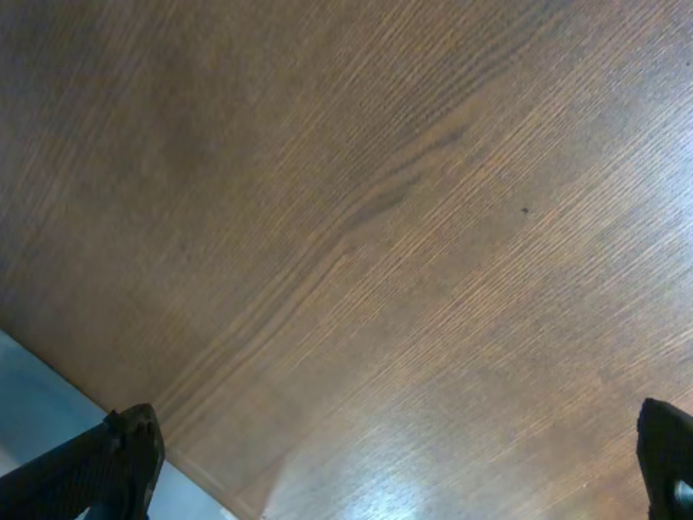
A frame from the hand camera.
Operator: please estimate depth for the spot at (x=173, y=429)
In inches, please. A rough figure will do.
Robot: 16 in
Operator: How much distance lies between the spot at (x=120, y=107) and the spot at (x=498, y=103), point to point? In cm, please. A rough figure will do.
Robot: 23 cm
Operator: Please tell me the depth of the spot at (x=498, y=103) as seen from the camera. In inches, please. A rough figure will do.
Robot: 10 in
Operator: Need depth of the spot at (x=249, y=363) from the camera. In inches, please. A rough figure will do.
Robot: 14 in
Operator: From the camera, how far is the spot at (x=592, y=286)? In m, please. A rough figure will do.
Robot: 0.27 m
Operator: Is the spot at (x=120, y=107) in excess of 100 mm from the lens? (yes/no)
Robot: Yes
